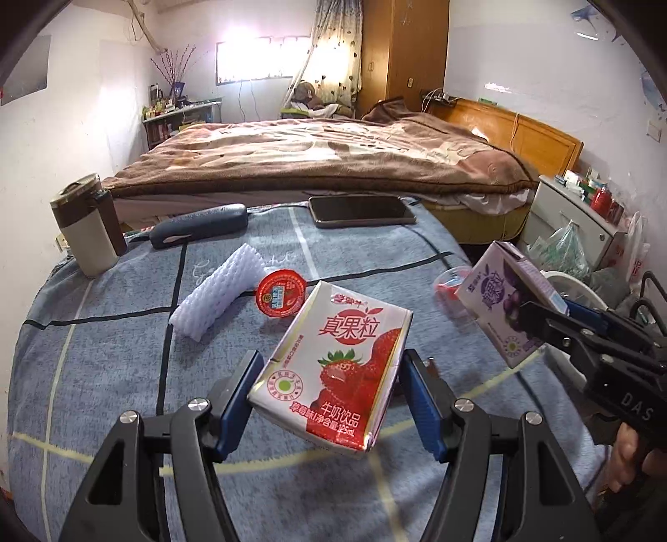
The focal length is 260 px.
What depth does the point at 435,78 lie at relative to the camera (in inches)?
59.74

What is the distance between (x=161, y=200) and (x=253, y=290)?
500 millimetres

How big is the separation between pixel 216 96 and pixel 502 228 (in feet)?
8.911

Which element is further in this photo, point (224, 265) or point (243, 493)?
point (224, 265)

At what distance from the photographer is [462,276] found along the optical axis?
0.888 feet

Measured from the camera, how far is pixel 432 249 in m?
0.302

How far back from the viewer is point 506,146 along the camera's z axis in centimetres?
110.3

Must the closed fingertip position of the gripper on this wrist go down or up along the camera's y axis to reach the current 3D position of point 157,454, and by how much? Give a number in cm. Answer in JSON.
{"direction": "down", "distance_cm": 2.2}

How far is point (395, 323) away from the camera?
11.4cm

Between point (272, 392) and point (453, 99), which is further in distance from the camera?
point (453, 99)

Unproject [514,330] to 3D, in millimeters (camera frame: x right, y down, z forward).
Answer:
(116, 26, 130)

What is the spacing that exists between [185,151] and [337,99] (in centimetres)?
198.2

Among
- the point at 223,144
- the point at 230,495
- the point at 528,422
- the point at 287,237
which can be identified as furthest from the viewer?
the point at 223,144

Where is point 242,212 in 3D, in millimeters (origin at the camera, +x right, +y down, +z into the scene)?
(-119, -104, 326)

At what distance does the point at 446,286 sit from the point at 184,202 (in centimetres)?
61.5

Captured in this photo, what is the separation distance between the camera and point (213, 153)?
0.866 m

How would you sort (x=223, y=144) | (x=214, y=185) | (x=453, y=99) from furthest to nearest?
(x=453, y=99), (x=223, y=144), (x=214, y=185)

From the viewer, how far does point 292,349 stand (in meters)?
0.106

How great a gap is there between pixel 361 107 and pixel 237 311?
2681 millimetres

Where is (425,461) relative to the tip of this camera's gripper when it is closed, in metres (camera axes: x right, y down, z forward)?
(0.066, 0.084, 0.008)

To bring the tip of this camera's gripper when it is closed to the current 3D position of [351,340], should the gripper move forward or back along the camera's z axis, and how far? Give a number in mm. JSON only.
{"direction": "back", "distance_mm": 21}

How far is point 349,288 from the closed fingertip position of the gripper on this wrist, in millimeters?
136

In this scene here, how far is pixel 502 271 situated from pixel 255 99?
2824 mm

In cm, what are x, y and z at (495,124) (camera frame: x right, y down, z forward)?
(105.5, -104.2, 113.5)

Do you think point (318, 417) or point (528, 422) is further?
point (318, 417)

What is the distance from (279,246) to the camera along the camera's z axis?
0.304m

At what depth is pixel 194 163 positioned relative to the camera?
2.434 ft
